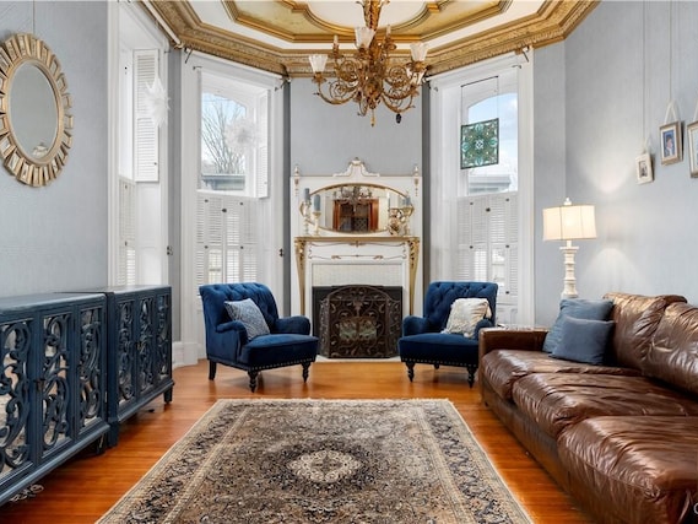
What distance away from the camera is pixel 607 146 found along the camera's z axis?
4.37 m

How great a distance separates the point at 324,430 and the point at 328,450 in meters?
0.37

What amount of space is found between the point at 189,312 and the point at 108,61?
265 centimetres

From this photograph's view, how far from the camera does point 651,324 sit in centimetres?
293

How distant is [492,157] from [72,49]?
4.45m

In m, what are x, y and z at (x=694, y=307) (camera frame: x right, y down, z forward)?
(2.01, 0.26, 2.77)

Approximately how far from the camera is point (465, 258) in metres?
6.03

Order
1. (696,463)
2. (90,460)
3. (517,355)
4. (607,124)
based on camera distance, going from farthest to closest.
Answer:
(607,124)
(517,355)
(90,460)
(696,463)

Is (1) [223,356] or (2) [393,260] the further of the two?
(2) [393,260]

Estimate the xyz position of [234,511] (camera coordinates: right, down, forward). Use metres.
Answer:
(-0.52, 1.12, 2.16)

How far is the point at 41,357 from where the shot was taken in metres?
2.24

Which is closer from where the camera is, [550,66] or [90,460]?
[90,460]

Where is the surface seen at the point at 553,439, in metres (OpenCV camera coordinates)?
(1.00, 0.87, 2.33)

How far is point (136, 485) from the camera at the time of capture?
243 centimetres

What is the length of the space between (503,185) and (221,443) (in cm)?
443

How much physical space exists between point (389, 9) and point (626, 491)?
5097 mm

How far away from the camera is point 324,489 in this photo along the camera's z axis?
2.37 meters

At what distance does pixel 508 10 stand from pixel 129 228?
4.61 meters

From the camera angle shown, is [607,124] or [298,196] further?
[298,196]

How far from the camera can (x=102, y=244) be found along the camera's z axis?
3.76m

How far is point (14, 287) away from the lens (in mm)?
2715

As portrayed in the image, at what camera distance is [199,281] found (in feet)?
18.1

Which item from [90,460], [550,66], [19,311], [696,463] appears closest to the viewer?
[696,463]
